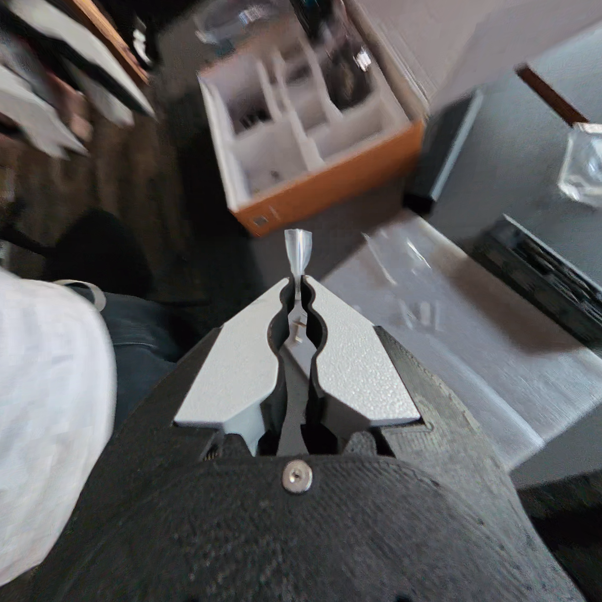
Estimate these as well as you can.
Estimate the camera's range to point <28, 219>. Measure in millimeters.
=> 2046 mm
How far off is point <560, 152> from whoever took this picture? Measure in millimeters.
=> 347 mm
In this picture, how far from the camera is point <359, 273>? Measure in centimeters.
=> 38.3 cm
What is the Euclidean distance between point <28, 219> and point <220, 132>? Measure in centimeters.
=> 263.9 cm
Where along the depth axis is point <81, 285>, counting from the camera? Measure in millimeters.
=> 388 mm
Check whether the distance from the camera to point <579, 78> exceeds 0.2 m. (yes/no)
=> yes
